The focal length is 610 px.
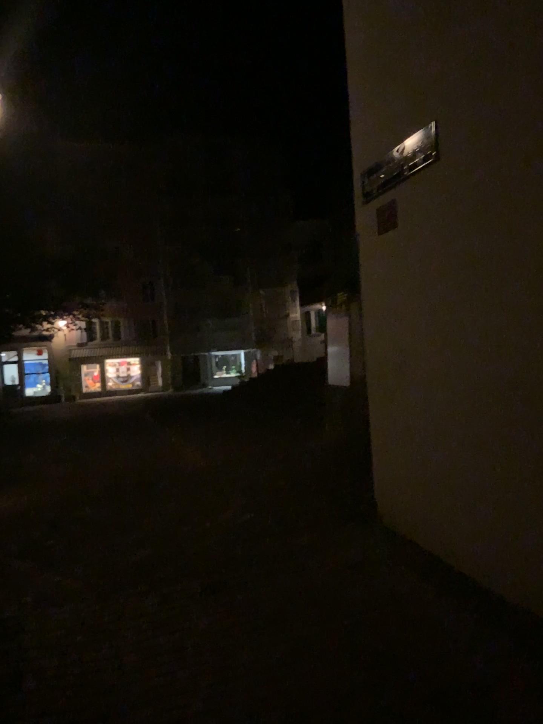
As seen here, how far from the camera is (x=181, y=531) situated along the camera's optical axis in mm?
4809

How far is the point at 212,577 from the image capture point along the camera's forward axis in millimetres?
3863

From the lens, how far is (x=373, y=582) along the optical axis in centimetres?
356

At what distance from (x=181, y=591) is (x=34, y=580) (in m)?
1.06

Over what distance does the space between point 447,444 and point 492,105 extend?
1.72 m

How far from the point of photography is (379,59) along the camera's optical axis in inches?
147

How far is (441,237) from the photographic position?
10.6ft

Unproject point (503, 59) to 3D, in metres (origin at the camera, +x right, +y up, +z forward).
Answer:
(1.02, 1.29, 2.66)

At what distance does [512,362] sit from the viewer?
2777 mm

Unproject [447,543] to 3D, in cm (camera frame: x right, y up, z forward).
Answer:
(98, -105, 337)

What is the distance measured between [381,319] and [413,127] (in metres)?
1.17

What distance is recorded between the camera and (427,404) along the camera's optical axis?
348 cm

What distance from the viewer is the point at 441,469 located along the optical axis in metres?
3.38

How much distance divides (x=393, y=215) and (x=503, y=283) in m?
1.09

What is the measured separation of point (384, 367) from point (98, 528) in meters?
2.75

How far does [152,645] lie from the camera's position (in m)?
3.09

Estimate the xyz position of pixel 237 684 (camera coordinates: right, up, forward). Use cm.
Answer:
(-15, -147, 269)
